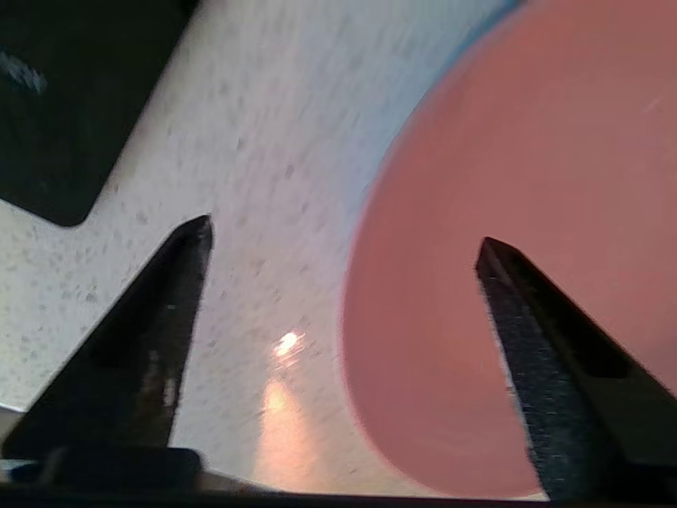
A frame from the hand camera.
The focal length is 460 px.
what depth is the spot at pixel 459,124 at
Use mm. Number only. 155
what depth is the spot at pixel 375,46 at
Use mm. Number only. 156
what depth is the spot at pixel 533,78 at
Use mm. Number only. 154
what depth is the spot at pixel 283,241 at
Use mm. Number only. 185
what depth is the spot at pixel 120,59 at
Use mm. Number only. 138
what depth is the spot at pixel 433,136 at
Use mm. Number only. 156
